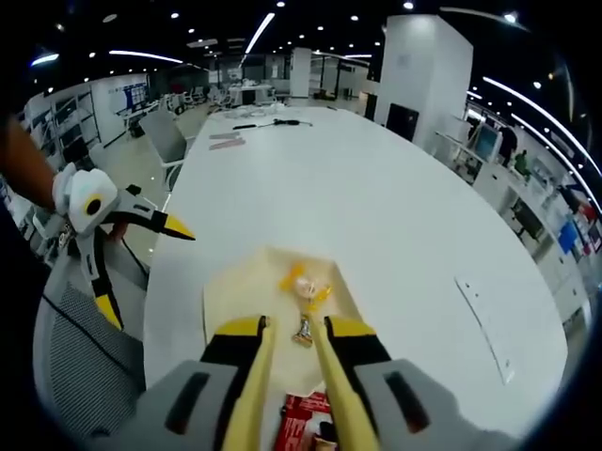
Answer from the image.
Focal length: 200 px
Depth of the sweet at (303,329) from the viewer? I need it in millimeters. Roughly is fine. Tell me briefly.

Somewhere near 236 mm.

Relative to the camera, is the beige hexagonal tray at (235,291) nearer than the surface at (372,141)? Yes or no?

Yes.

Is the surface at (462,255) located more distant from the camera compared to the surface at (271,113)? Yes or no?

No.

For the surface at (138,158) and the surface at (368,166), which is farther from the camera? Tell me briefly.

The surface at (138,158), by depth.

How far back from the lens is the surface at (353,284)? I need it in millimeters. Roughly is fine. Tell me briefly.

Maybe 305 mm.

